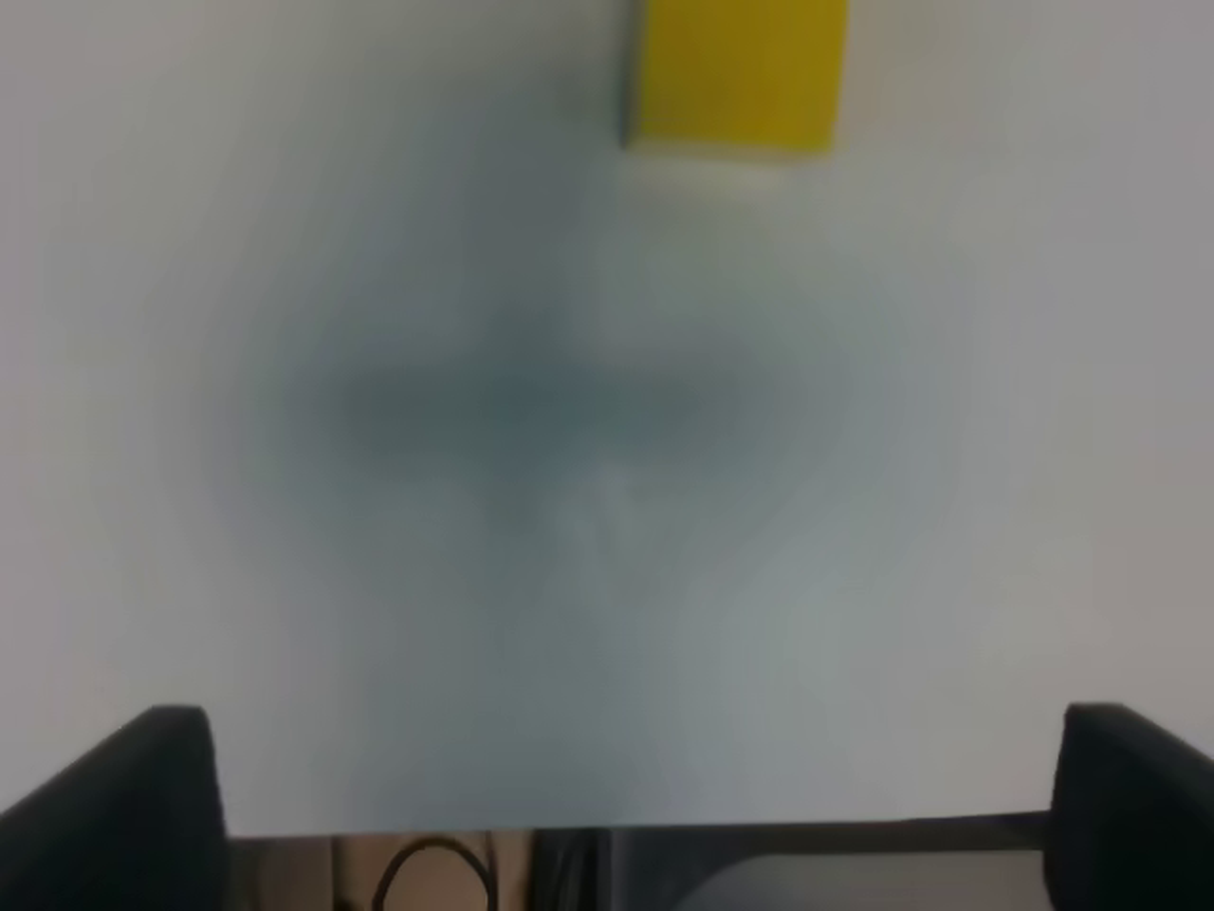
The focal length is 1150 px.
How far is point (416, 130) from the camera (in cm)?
26.7
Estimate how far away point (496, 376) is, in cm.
27.8
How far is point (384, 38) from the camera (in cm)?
26.4
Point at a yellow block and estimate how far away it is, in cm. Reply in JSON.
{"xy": [735, 71], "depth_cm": 23.2}
